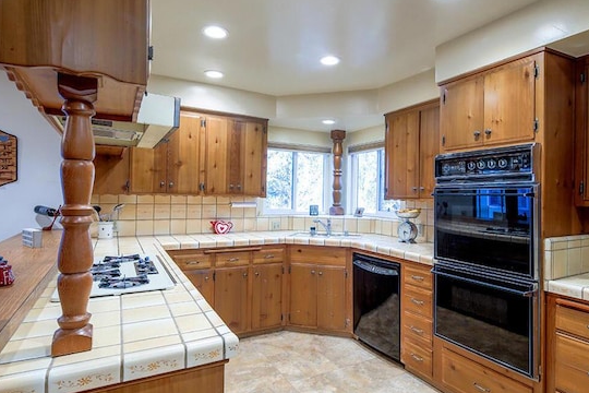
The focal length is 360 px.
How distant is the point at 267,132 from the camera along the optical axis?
13.4 feet

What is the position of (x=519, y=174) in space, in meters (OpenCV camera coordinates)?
(1.29, -0.13, 2.01)

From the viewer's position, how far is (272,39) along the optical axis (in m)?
2.56

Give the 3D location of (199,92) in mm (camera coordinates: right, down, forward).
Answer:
(-933, -1023, 3555)

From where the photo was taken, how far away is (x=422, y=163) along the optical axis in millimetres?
3157

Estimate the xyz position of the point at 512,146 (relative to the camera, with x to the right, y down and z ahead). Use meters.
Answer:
(1.28, -0.29, 2.05)

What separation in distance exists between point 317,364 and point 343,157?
8.26 ft

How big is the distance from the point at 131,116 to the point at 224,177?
94.3 inches

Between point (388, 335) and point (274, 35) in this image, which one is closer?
point (274, 35)

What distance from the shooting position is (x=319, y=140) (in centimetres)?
456

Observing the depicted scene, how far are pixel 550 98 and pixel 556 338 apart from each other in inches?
52.2

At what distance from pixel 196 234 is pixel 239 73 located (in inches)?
65.6

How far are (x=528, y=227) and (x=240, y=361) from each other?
2327 mm

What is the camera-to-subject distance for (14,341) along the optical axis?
3.33 ft

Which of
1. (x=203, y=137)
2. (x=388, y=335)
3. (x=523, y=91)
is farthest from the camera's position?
(x=203, y=137)

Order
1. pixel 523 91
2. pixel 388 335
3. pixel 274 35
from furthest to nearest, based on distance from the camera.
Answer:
pixel 388 335 > pixel 274 35 > pixel 523 91

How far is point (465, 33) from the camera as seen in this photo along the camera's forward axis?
2356 millimetres

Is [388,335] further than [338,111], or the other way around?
[338,111]

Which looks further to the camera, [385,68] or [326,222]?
[326,222]

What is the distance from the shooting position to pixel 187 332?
1105 millimetres

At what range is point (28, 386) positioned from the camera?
2.73 feet

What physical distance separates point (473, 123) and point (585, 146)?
0.63 metres

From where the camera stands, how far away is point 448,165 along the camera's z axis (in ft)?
8.05
